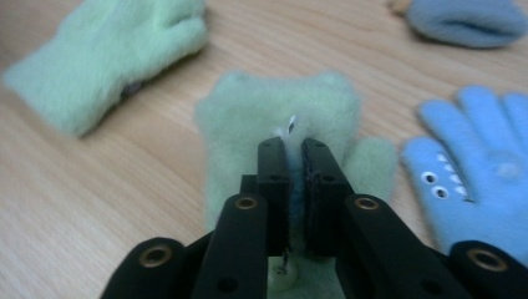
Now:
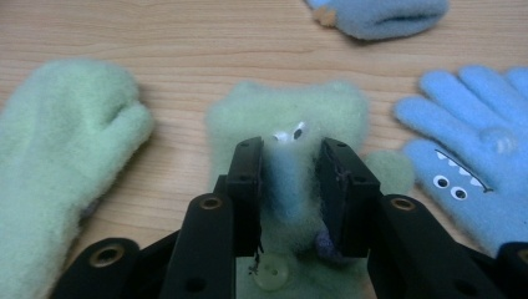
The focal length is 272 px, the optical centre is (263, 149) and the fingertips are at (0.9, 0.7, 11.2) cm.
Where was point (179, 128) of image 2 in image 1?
[225, 55]
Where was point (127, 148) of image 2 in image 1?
[178, 49]
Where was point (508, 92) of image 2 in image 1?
out of view
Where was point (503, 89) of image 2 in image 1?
out of view
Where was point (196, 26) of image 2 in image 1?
out of view
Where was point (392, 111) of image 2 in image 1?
[418, 106]
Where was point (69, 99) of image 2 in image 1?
out of view
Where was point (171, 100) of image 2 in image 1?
[228, 29]
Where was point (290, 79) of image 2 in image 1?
[339, 47]
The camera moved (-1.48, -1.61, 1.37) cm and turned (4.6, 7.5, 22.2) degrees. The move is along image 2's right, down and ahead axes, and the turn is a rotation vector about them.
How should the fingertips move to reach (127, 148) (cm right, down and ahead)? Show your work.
Same point in image 1: (178, 49)
Lens distortion: small
Corrected for the turn = (178, 49) rotated by (-4.6, -7.5, -22.2) degrees = (111, 115)
Disparity in y = 115 - 148 = -33 px
Pixels from centre = 115 - 149 = -34 px
Depth = (focal length * move down - pixels from centre * move ahead) / disparity = (272 * (-1.61) - (-34) * 1.37) / (-33) = (-437.92 - (-46.58)) / (-33) = -391.34 / (-33) = 11.9 cm
Right of the camera = (x - centre x) * depth / focal length = (127 - 263) * 11.9 / 272 = -6.0 cm
Down from the camera = (y - centre y) * depth / focal length = (148 - 149) * 11.9 / 272 = 0.0 cm
From the fingertips = (right, down, depth) - fingertips = (-6.0, 0.0, 11.9) - (0.9, 0.7, 11.2) = (-6.9, -0.7, 0.7) cm
Between the fingers? no
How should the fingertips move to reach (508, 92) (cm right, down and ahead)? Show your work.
Same point in image 1: out of view, so can't triangulate
Estimated depth ~ 12.4 cm
Right of the camera = (x - centre x) * depth / focal length = (508 - 263) * 12.4 / 272 = 11.2 cm
Down from the camera = (y - centre y) * depth / focal length = (92 - 149) * 12.4 / 272 = -2.6 cm
From the fingertips = (right, down, depth) - fingertips = (11.2, -2.6, 12.4) - (0.9, 0.7, 11.2) = (10.3, -3.3, 1.2) cm
Between the fingers? no
